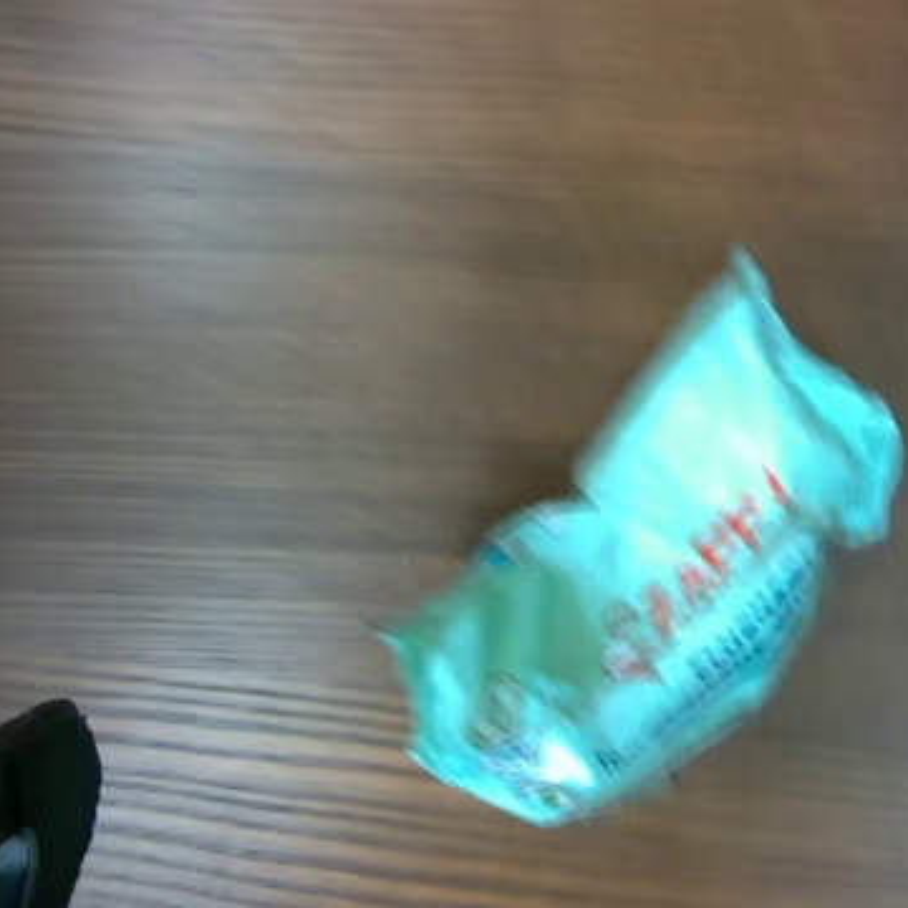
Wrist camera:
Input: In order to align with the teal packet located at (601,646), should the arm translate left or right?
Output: right
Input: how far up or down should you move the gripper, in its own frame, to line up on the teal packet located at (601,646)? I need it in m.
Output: 0.022 m down
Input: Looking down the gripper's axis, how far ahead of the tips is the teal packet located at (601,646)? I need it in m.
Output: about 0.045 m
